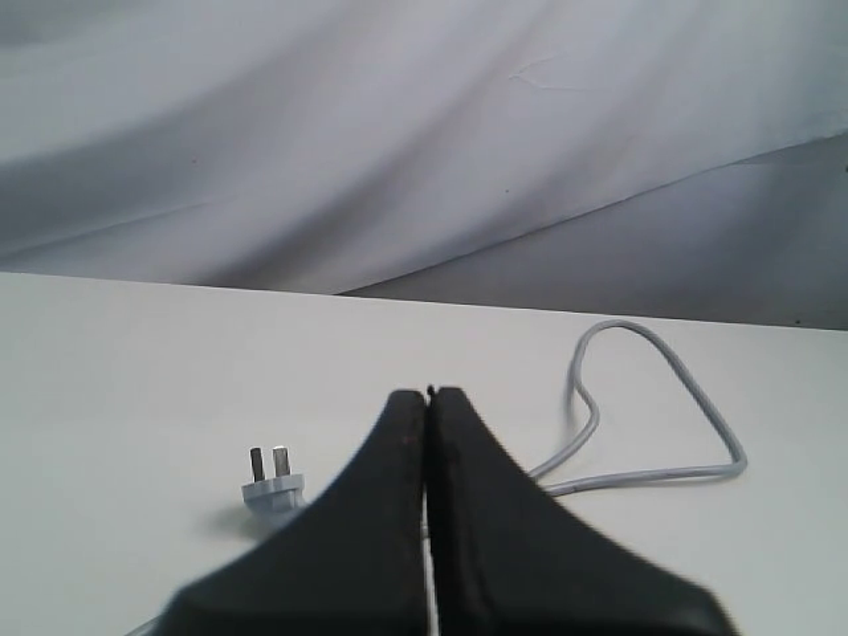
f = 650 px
Give the sideways, vertical and forward/back distances from the fingertips to the plug at (272, 489).
Answer:
About 8.9 cm left, 17.2 cm down and 21.6 cm forward.
